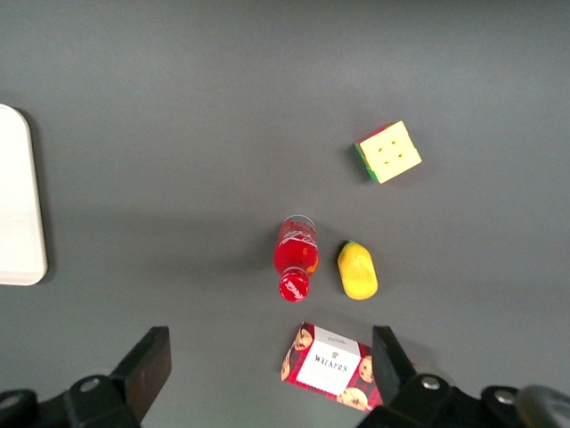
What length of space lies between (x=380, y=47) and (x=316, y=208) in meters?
0.227

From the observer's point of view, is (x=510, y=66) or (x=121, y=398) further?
(x=510, y=66)

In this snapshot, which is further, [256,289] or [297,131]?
[256,289]

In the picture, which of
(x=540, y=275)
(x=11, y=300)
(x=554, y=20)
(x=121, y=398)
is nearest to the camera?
(x=121, y=398)

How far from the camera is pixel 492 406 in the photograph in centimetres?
8.6

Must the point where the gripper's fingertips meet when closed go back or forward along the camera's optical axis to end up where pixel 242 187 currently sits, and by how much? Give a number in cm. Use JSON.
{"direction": "forward", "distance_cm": 33.3}

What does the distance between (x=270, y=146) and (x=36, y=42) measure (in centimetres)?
33.9

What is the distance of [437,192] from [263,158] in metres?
0.249

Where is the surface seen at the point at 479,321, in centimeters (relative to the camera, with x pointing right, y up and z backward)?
(29.3, -16.5, -52.4)

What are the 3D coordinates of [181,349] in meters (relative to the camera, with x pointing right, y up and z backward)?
(-0.173, -0.216, -0.549)

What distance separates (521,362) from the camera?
538 mm

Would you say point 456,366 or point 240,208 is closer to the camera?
point 240,208

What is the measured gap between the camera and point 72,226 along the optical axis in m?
0.507

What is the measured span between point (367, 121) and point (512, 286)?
331mm

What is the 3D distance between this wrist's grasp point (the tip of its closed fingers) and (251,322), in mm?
399

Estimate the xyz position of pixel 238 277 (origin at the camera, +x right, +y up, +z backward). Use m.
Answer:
(-0.077, -0.095, -0.518)

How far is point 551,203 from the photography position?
48.0cm

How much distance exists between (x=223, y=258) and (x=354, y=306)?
210mm

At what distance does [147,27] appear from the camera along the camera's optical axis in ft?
1.456

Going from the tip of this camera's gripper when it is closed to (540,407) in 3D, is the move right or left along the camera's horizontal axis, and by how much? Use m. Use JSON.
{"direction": "right", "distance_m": 0.072}

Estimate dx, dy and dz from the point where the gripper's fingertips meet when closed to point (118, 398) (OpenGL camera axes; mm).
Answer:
(-35, 5, 65)

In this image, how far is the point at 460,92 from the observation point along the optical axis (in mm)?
451

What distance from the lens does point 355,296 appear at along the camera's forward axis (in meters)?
0.472

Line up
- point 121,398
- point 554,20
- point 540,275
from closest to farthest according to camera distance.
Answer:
point 121,398 → point 554,20 → point 540,275

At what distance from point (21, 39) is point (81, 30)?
0.082 meters

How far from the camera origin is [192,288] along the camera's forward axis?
52.4 cm

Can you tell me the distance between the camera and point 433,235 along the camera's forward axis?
49.5cm
